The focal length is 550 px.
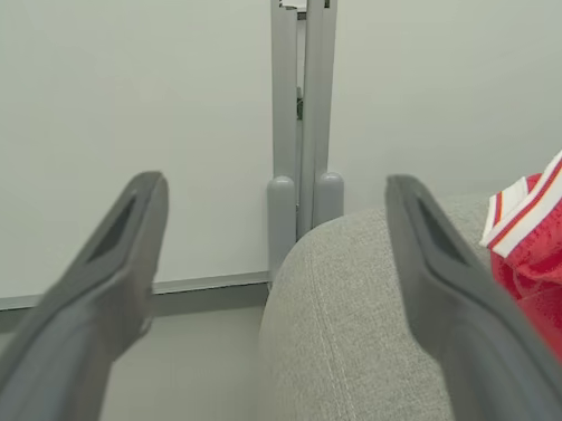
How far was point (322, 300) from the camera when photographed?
40.4 centimetres

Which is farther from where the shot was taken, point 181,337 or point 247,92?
point 181,337

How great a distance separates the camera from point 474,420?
0.073 meters

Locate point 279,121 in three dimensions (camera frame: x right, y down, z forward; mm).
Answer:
(1, -117, 716)

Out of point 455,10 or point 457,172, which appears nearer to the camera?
point 455,10

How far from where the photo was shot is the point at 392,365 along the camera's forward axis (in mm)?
333

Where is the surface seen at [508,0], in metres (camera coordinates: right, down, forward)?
(0.294, -0.268, 0.683)

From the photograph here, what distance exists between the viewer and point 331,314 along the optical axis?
0.388 metres

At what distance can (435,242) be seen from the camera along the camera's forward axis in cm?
9.2

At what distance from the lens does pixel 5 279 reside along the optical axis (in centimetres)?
75.9

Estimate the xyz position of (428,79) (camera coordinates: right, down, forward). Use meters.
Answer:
(0.198, -0.173, 0.719)

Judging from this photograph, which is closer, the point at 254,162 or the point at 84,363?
the point at 84,363

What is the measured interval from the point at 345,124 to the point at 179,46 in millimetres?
244

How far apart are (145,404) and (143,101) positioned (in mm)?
386

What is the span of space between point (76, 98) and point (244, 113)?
0.209 metres

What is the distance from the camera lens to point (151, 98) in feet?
2.190

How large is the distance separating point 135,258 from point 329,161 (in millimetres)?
678

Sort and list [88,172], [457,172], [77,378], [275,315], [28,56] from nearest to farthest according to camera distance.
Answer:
[77,378] → [275,315] → [28,56] → [88,172] → [457,172]

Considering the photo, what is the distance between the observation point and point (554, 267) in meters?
0.257

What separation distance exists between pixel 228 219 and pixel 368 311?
426 mm

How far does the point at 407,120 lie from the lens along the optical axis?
744 millimetres

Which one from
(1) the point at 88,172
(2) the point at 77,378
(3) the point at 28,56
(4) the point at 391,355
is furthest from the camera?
(1) the point at 88,172

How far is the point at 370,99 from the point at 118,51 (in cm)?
32.8
